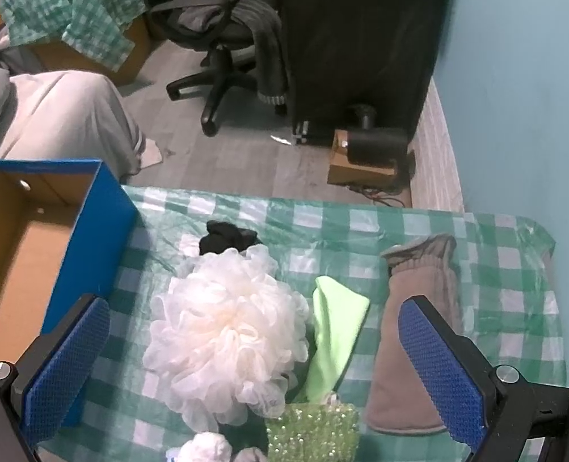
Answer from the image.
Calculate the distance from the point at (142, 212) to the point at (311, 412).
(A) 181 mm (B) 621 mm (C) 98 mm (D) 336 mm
D
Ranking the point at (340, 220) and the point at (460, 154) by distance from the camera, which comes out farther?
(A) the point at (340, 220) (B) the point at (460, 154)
B
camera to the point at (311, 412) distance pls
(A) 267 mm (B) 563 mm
A
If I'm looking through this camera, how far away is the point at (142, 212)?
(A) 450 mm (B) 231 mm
A
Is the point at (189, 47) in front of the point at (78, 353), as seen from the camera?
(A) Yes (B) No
B
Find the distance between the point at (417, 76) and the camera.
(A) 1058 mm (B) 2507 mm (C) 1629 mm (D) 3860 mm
A
